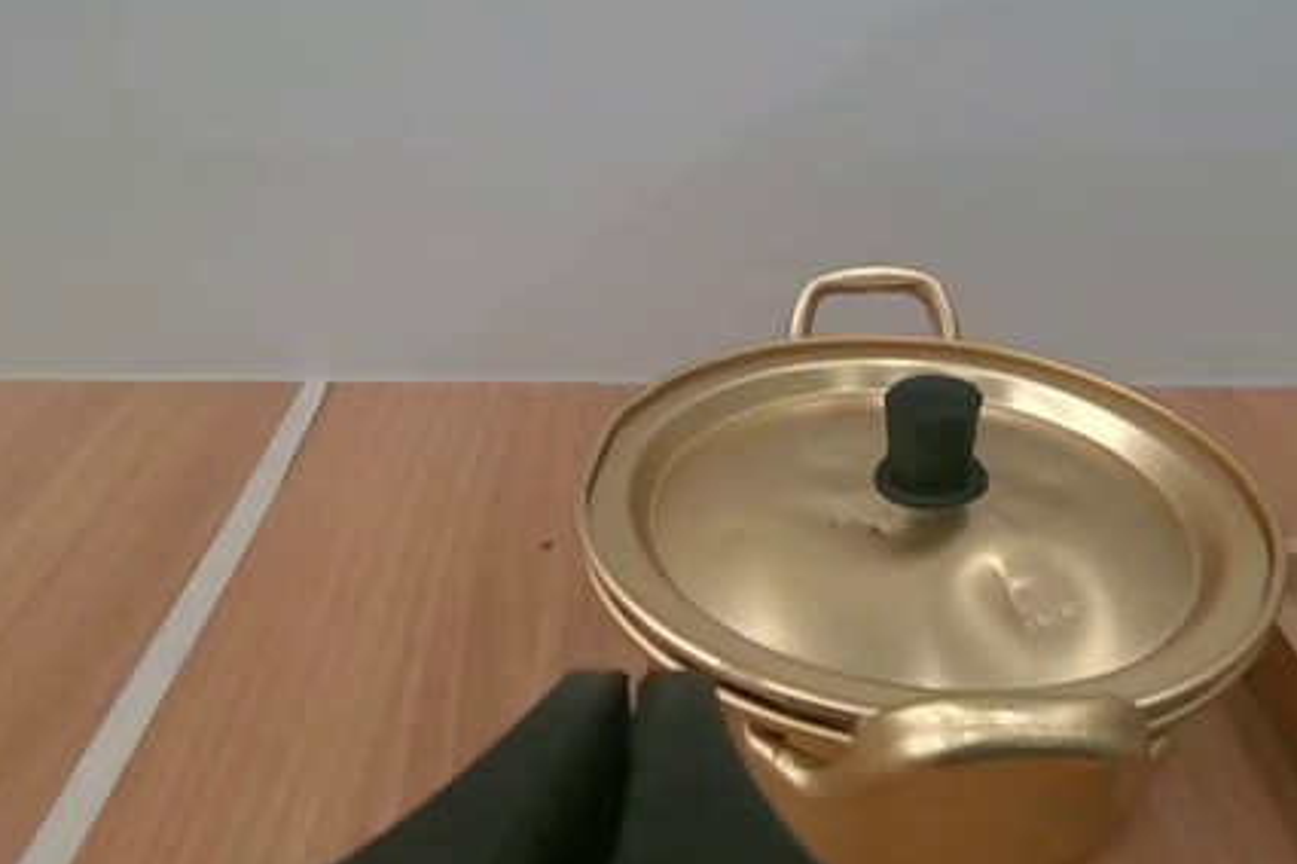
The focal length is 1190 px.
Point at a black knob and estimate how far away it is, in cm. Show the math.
Location: (929, 441)
Endpoints: (930, 373), (930, 511)
Apparent span = 511 - 373 = 138 px
Actual span ~ 3.3 cm
Distance from the camera = focal length * actual span / apparent span = 1190 * 3.3 / 138 = 28.5 cm
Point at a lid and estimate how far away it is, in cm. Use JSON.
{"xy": [776, 523], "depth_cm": 27.8}
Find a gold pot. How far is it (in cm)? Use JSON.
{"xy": [990, 813], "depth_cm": 22.4}
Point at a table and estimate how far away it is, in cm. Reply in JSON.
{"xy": [13, 615], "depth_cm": 34.9}
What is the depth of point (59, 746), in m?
0.304
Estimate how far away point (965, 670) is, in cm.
23.6
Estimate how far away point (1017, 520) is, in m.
0.280
